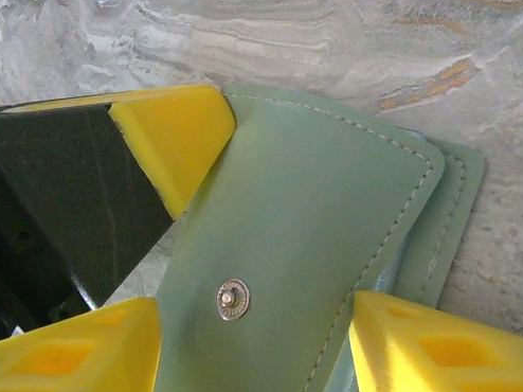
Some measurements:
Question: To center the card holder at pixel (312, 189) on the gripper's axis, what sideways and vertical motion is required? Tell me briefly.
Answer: Go 1.5 centimeters to the right and 1.8 centimeters up.

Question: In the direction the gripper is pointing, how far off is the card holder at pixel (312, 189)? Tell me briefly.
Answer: That'd be 2.5 centimeters.

